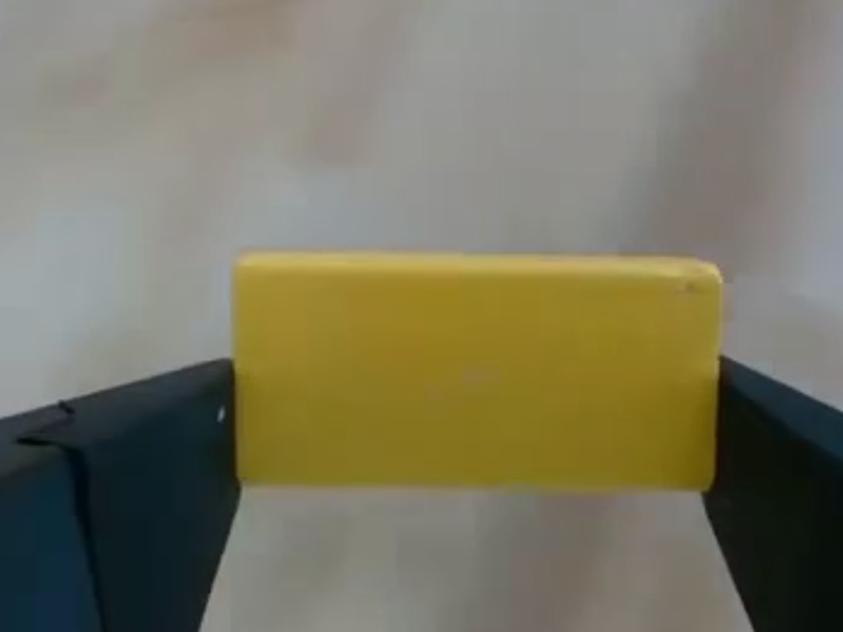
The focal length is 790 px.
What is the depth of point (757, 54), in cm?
21.9
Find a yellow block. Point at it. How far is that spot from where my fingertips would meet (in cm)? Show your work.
Where the fingertips would meet: at (465, 400), depth ≈ 11.0 cm
Yellow block: at (463, 371), depth ≈ 9.3 cm
Ahead = object depth - fingertip depth = 9.3 - 11.0 = -1.7 cm
Right of the fingertips ≈ -0.2 cm
Down from the fingertips ≈ -0.6 cm
Straight-line distance = sqrt(ahead^2 + right^2 + down^2) = sqrt((-1.7)^2 + (-0.2)^2 + (-0.6)^2) = 1.8 cm
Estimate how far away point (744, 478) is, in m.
0.090
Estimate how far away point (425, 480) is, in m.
0.096
